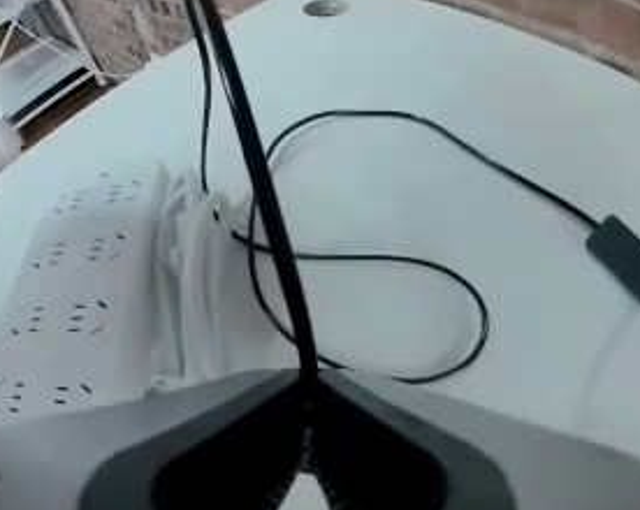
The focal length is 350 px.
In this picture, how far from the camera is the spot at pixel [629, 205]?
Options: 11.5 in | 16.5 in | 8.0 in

8.0 in

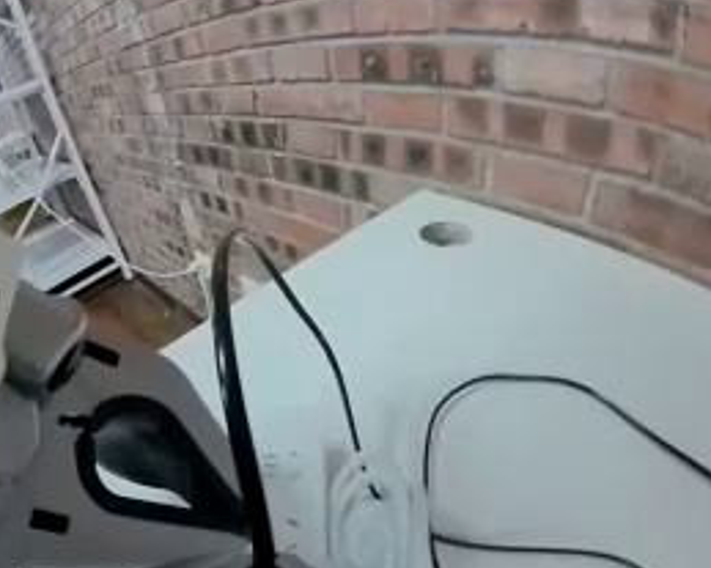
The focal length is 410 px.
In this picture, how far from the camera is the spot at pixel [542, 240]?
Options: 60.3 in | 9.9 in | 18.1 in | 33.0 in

18.1 in

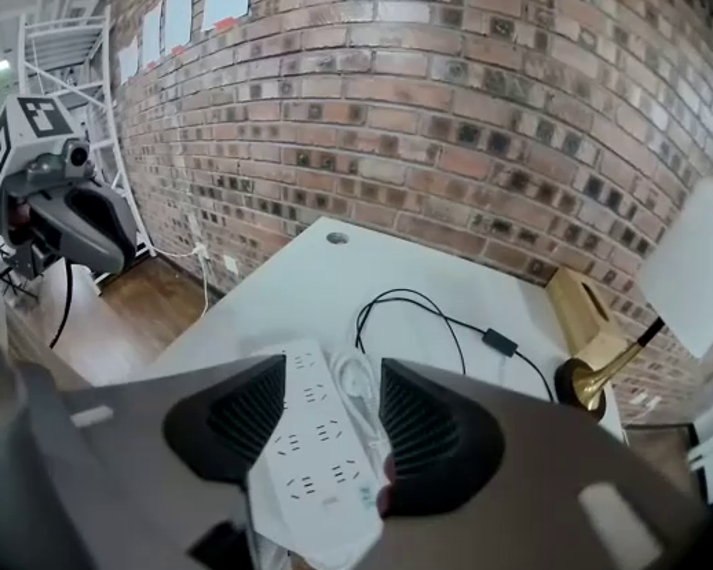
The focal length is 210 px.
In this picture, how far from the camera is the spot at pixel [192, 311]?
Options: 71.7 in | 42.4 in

42.4 in

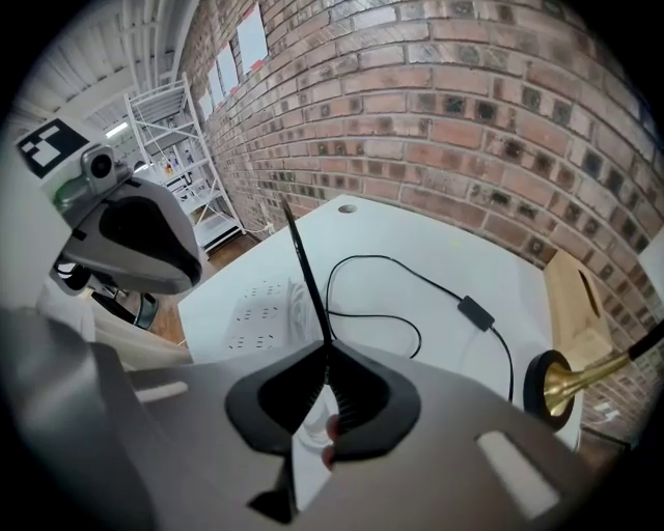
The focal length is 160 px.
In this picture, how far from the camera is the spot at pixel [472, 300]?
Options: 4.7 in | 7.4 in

7.4 in

